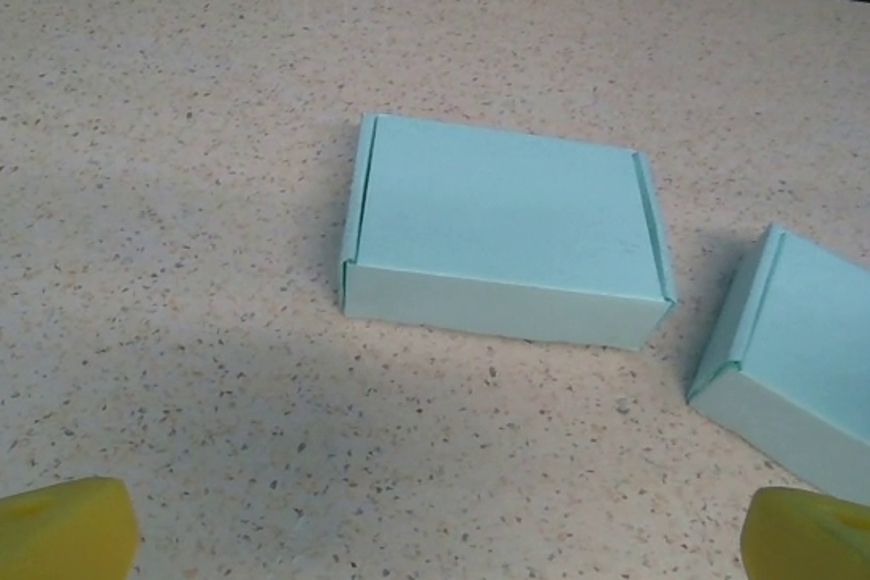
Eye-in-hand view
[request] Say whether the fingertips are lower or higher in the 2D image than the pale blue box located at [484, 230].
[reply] lower
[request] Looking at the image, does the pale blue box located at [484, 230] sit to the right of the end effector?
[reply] yes
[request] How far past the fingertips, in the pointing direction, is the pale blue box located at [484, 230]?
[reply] 20.3 centimetres
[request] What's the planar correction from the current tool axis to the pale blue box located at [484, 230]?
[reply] right: 2.0 centimetres, down: 3.4 centimetres
